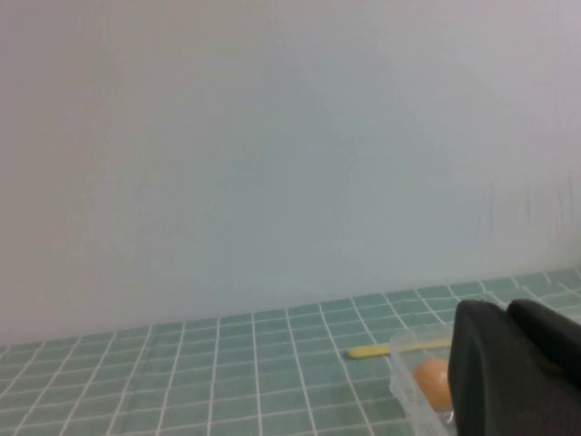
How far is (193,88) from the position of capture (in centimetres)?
67.7

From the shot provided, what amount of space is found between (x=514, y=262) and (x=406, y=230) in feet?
0.520

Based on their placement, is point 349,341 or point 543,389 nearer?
point 543,389

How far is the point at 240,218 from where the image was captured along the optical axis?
0.725 m

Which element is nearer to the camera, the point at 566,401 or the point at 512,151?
the point at 566,401

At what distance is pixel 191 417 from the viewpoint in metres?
0.526

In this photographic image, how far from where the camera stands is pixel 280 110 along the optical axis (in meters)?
0.691

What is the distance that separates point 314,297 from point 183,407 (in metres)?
0.266

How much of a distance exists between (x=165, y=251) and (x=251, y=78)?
250mm

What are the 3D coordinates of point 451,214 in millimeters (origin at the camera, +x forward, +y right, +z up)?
(742, 213, 12)

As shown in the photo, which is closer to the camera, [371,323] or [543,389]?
[543,389]

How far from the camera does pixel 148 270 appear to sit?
0.738 metres

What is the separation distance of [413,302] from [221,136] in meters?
0.326

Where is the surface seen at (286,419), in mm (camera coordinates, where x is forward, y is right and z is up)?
(497, -5, -176)

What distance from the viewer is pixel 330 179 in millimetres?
719

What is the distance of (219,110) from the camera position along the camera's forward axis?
68.6 centimetres

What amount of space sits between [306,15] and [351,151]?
0.173m

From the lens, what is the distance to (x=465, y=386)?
0.350ft

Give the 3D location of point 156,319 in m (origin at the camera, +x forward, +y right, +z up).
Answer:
(0.757, -0.185, -0.131)

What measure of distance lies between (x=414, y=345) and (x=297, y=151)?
0.987 ft

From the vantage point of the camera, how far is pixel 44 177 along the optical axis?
0.697 metres
